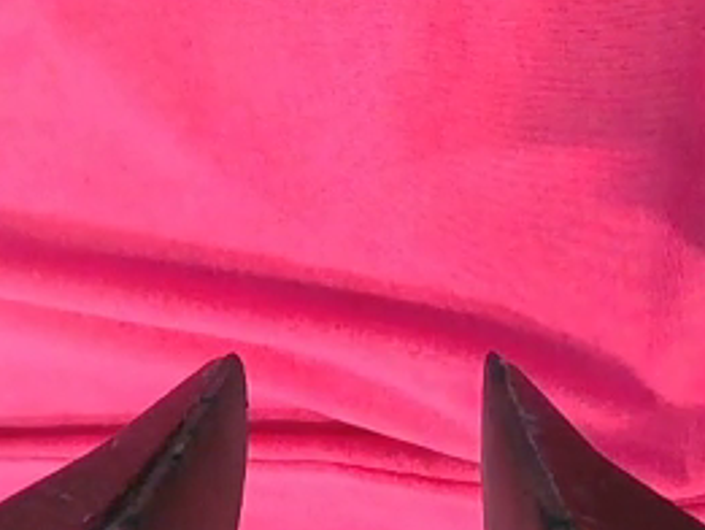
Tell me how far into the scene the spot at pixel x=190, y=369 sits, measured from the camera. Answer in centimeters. ~22.2 centimeters.
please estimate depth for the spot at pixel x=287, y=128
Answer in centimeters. ~18.3 centimeters.
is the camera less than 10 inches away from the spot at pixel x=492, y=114 Yes.
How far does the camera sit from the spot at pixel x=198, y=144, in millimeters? ~191 millimeters.
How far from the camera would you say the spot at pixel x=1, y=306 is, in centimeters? ~23.1 centimeters.
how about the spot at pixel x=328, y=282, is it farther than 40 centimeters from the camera No.
